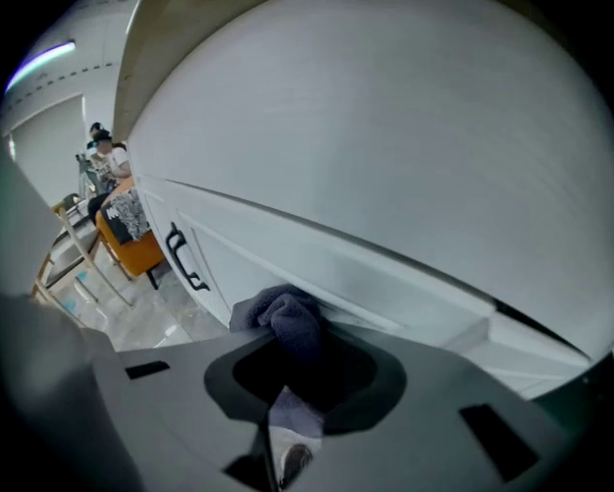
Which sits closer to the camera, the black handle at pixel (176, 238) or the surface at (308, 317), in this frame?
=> That would be the surface at (308, 317).
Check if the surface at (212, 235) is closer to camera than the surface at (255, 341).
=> no
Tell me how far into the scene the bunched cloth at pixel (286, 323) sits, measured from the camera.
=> It's about 3.3 inches away.
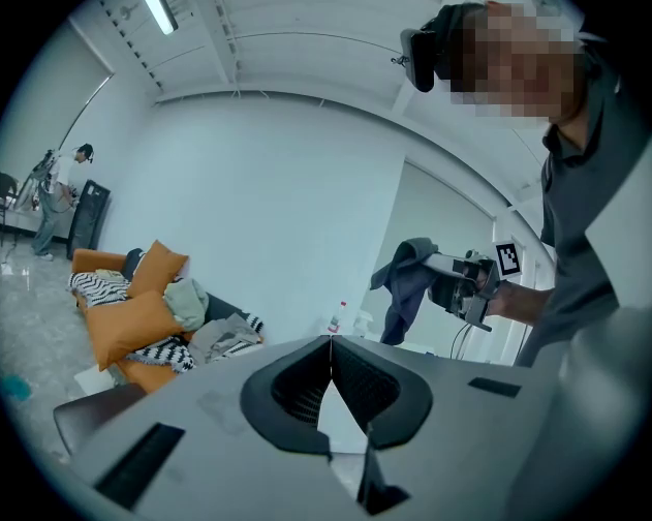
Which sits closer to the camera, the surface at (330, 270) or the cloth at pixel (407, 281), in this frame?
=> That would be the cloth at pixel (407, 281).
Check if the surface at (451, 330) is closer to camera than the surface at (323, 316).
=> no
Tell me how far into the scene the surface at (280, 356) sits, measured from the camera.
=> It's about 3.0 inches away.
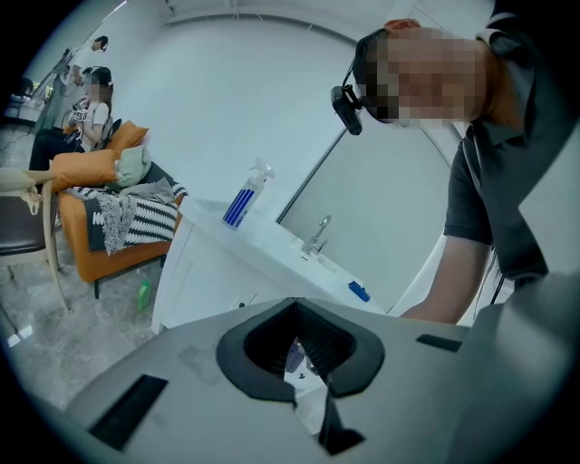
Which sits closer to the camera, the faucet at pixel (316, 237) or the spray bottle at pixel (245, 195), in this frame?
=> That would be the spray bottle.
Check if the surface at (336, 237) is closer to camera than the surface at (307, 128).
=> no
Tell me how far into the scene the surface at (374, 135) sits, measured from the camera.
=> It's about 36.0 inches away.
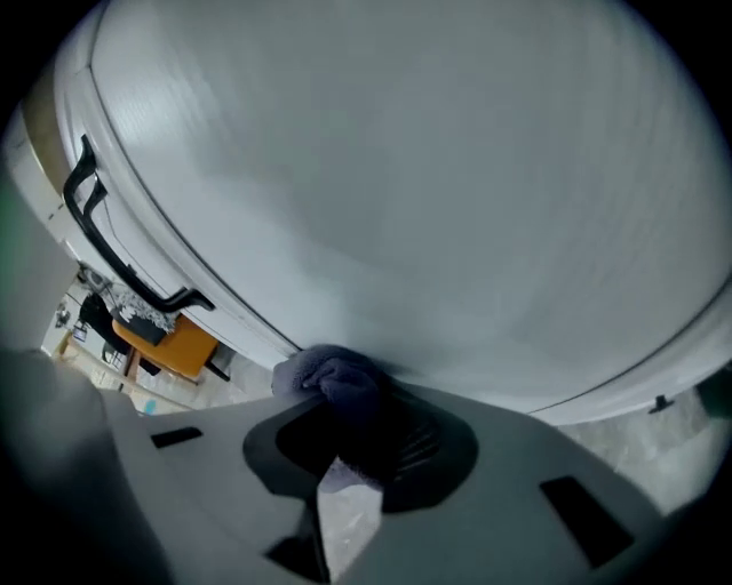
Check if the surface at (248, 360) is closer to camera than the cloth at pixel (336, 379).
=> no
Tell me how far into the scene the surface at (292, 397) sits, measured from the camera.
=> It's about 3.2 inches away.
